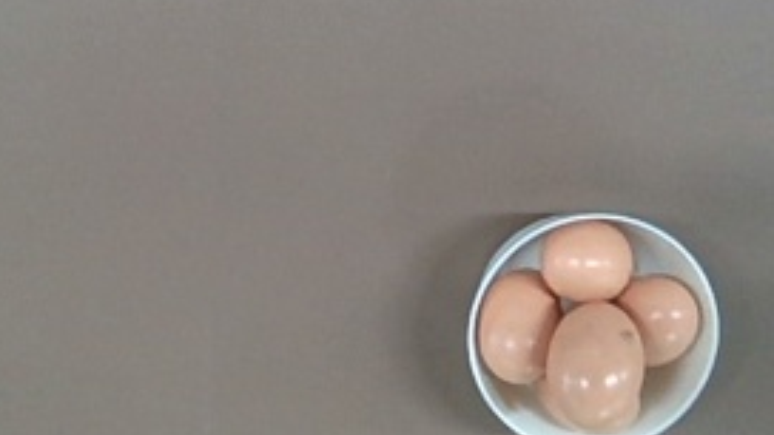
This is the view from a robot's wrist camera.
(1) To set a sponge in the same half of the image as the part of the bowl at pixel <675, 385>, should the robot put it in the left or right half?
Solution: Right.
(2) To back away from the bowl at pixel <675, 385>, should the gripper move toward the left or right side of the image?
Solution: Left.
